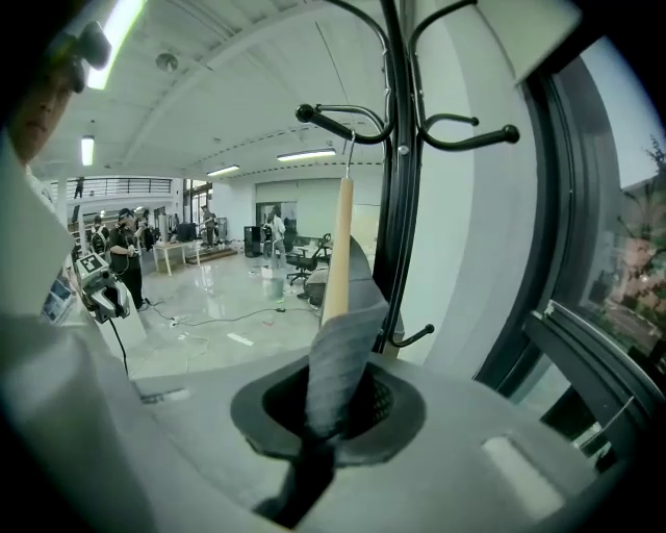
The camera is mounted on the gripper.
Q: Range to the point at (215,256)? Reply in plain English.
A: The point at (215,256) lies at roughly 13.4 feet from the camera.
Q: Is the point at (286,200) less than 20 feet from the camera?
A: yes
Q: what's the real distance the point at (332,186) to the point at (366,198)
Reply in plain English.
A: The estimated distance from the point at (366,198) to the point at (332,186) is 3.2 feet.
Q: Please report the distance between the lens and the point at (332,186). Reply in plain English.
A: From where the picture was taken, the point at (332,186) is about 12.7 feet away.
Q: Check the photo: how much farther is the point at (258,183) than the point at (461,369)? Reply in plain English.
A: Seen from the camera, the point at (258,183) lies further off than the point at (461,369) by about 12.8 feet.
Q: What depth would a depth sensor at the camera report for the point at (366,198)? Reply in plain English.
A: The distance between the lens and the point at (366,198) is 11.9 feet.
Q: Please report the distance between the lens and the point at (252,166). Reply in plain English.
A: The point at (252,166) is at a depth of 11.7 feet.
